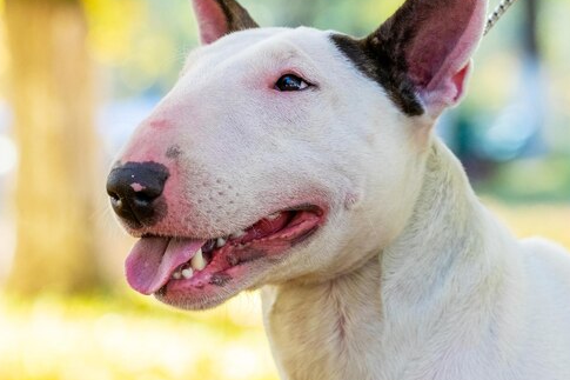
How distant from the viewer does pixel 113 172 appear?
229 cm

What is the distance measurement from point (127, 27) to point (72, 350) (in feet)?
96.2

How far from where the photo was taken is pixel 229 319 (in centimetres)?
735

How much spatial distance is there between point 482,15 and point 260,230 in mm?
792

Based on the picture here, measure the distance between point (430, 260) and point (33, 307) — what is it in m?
5.36

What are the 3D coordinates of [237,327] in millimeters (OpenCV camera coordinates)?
(-332, 971, 7107)

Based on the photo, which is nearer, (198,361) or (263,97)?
(263,97)

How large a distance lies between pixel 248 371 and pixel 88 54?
12.6 feet

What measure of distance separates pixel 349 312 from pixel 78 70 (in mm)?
6100

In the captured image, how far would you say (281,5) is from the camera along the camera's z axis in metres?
32.2

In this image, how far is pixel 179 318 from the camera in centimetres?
735

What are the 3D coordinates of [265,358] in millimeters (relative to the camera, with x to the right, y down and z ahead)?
(-119, 1004, 6014)

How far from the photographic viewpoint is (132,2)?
3242cm

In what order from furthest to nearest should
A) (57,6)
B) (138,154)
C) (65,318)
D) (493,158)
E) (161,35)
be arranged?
(161,35), (493,158), (57,6), (65,318), (138,154)

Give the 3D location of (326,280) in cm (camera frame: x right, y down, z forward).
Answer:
(11, 24, 266)

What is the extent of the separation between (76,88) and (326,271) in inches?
238

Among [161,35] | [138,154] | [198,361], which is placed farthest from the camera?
[161,35]

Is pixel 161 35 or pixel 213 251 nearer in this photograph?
pixel 213 251

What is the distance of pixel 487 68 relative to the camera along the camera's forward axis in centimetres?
4808

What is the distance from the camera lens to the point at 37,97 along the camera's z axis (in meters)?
8.16

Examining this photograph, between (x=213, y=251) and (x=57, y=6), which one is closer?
(x=213, y=251)

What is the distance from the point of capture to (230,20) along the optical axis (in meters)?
3.19

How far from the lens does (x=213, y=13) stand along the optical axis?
3260 mm
